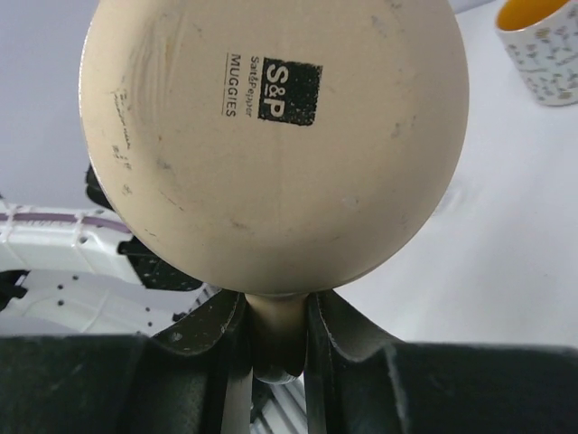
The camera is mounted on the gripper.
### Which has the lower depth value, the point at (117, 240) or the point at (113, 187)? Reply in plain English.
Of the two, the point at (117, 240) and the point at (113, 187), the one nearest the camera is the point at (113, 187).

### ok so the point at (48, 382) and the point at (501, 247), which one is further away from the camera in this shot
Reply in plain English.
As for the point at (48, 382) and the point at (501, 247), the farther away is the point at (501, 247).

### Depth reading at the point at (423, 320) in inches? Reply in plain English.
From where the picture was taken, the point at (423, 320) is about 15.5 inches away.

